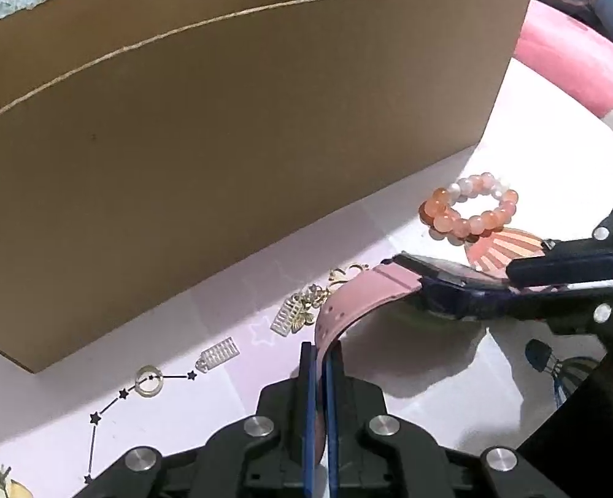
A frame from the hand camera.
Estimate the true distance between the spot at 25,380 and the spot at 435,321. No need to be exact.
19 cm
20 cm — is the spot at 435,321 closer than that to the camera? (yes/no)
yes
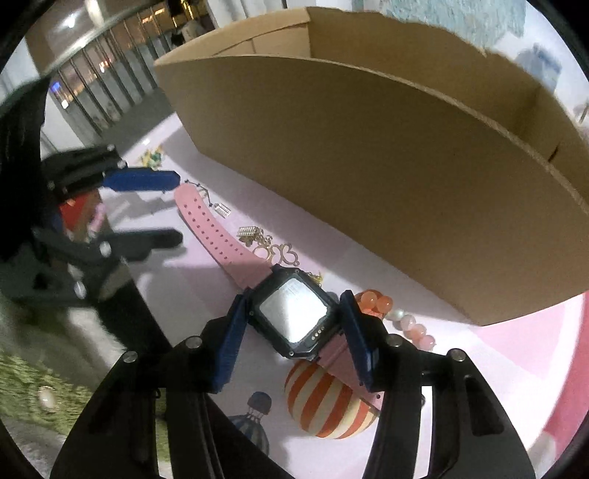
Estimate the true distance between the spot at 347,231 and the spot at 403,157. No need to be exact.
8 cm
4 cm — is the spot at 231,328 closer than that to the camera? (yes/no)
no
